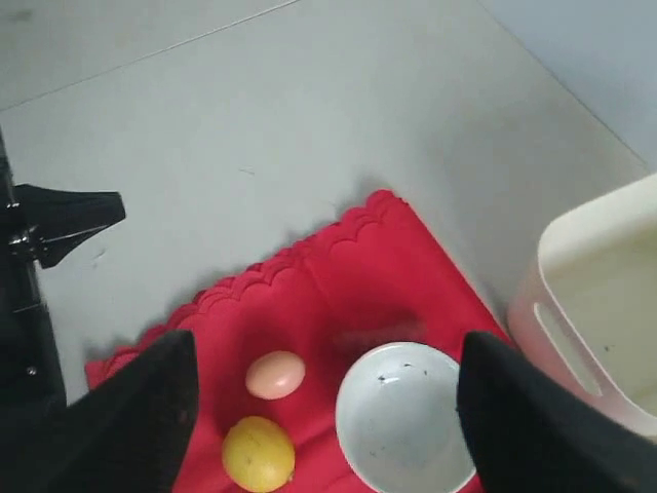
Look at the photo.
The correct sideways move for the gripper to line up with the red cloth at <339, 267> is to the right.
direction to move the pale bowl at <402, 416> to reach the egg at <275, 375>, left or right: left
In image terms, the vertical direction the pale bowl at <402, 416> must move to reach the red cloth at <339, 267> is up.
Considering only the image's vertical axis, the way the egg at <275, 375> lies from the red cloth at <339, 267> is down.
